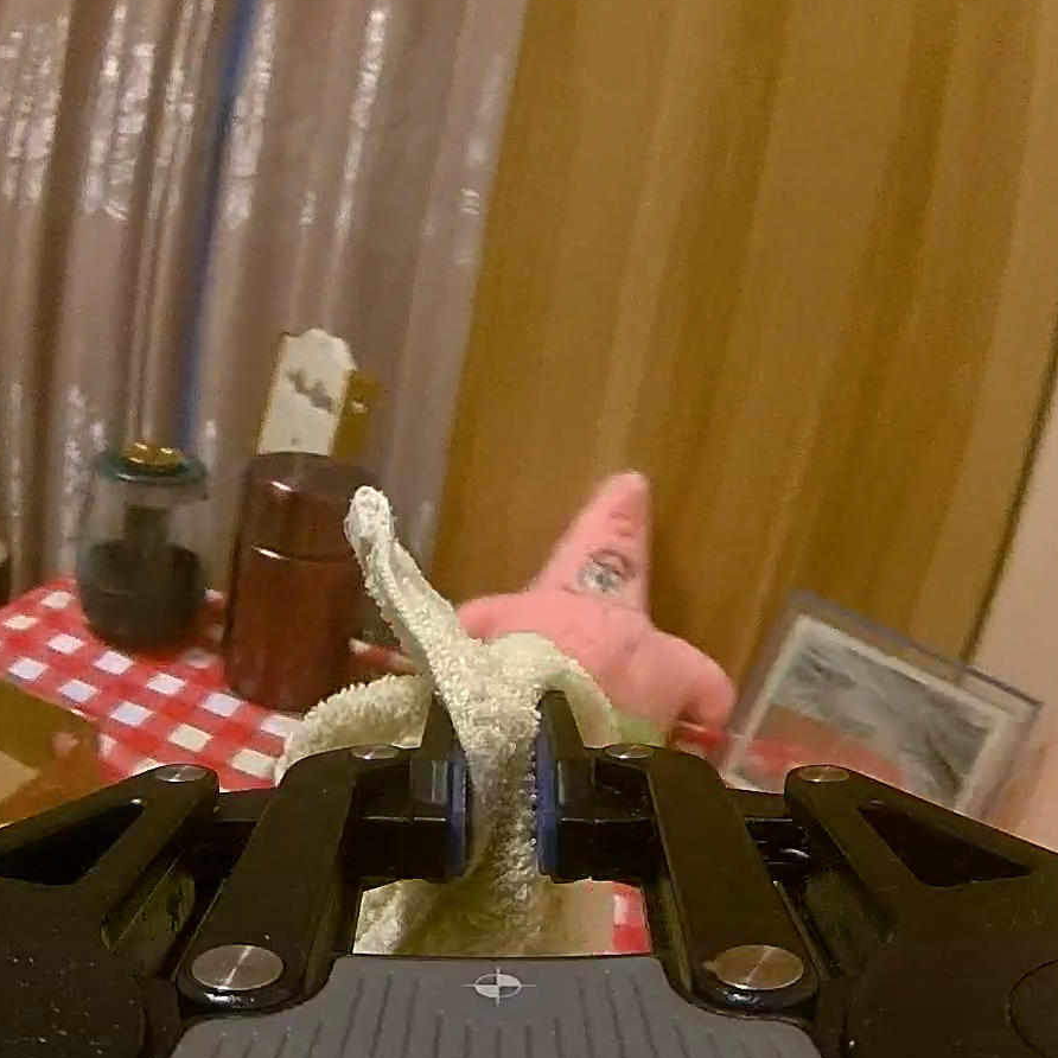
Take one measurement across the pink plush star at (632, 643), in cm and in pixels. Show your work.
Actual size ~ 18.3 cm
Opposite edges: (553, 552), (703, 725)
Size in pixels = sqrt((703 - 553)**2 + (725 - 552)**2) = 229 px
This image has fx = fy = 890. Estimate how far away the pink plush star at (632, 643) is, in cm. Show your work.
Depth = focal length * actual size / size in pixels = 890 * 18.3 / 229 = 71.1 cm
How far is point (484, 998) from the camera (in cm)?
5.3
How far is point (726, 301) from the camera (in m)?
0.690
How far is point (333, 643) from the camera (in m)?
0.704
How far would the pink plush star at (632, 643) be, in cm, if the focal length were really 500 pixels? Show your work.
Depth = focal length * actual size / size in pixels = 500 * 18.3 / 229 = 40.0 cm
